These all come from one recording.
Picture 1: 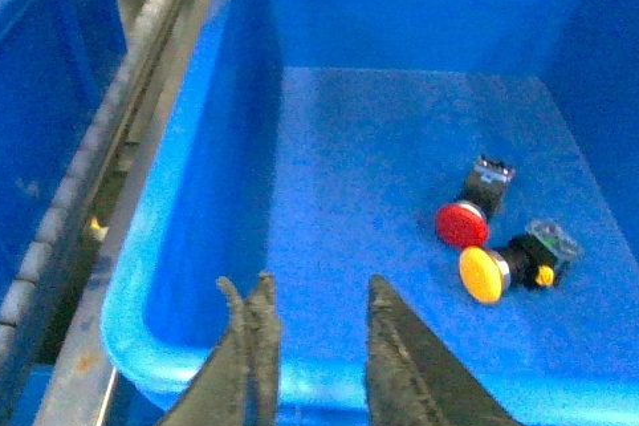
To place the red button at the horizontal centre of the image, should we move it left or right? Left
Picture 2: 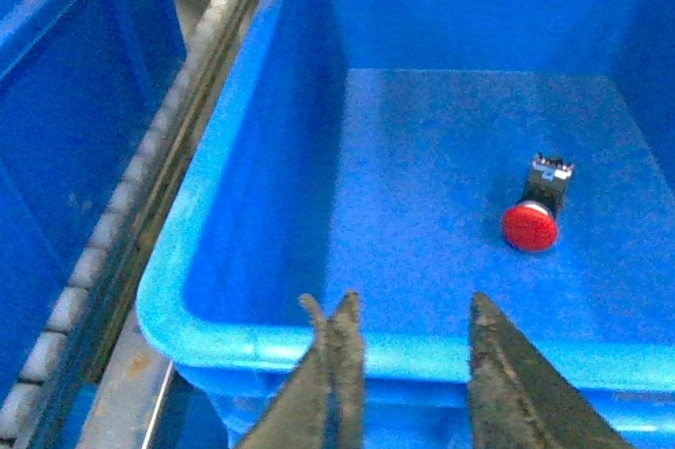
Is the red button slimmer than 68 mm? Yes
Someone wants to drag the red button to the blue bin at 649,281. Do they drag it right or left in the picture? Right
